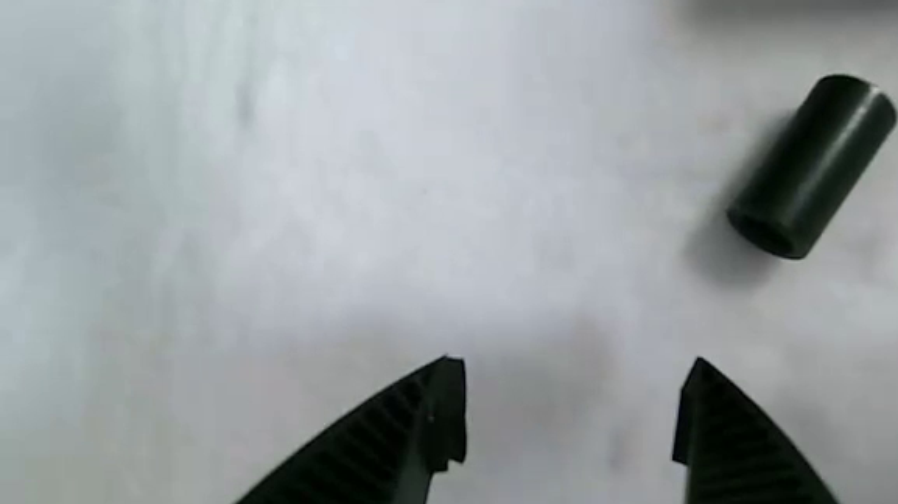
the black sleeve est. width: 0.7 inches
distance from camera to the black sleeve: 5.4 inches
